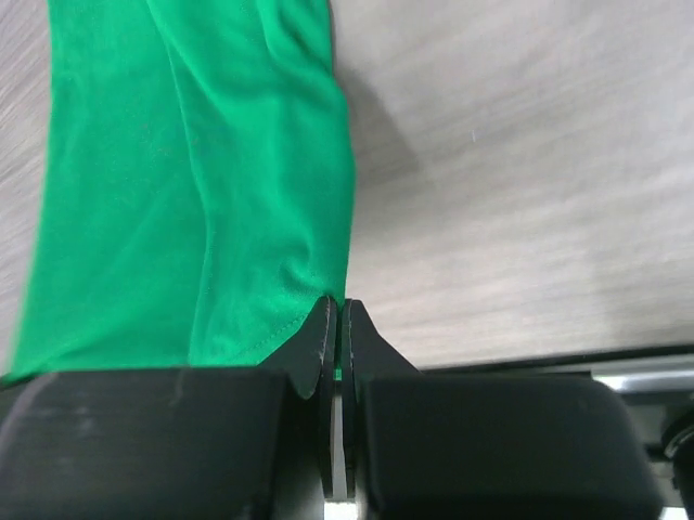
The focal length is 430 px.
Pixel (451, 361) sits 255 mm from the camera.
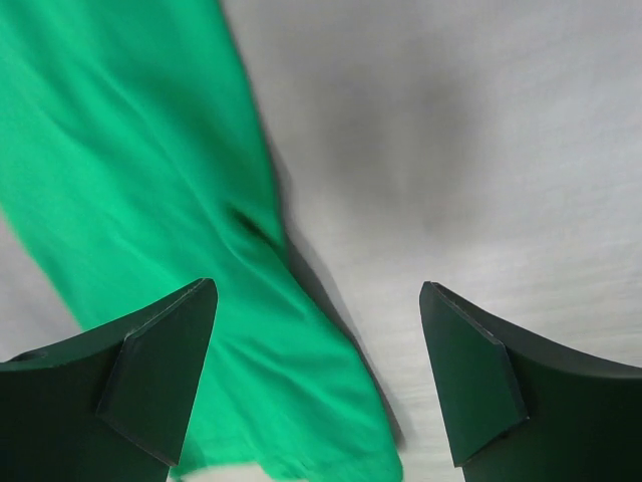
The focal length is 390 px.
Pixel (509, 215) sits 154 mm from the camera.
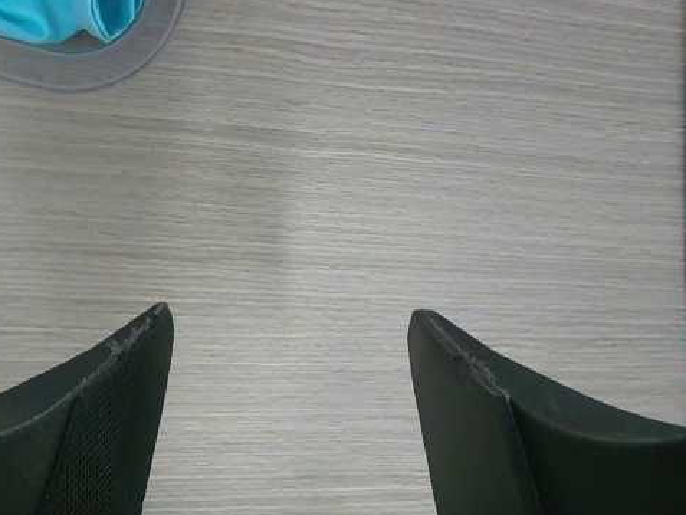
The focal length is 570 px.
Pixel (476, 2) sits 308 mm from the camera.
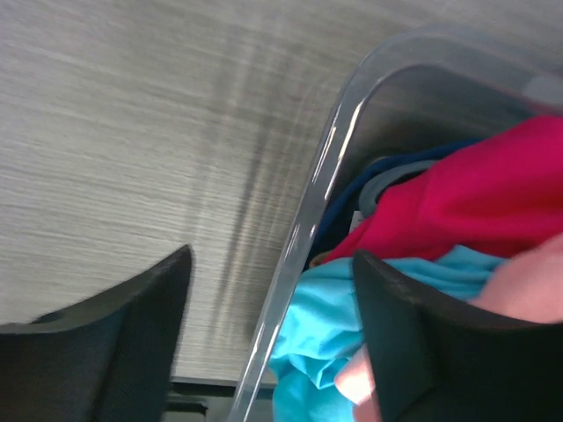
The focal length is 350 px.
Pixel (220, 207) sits 242 mm from the camera.
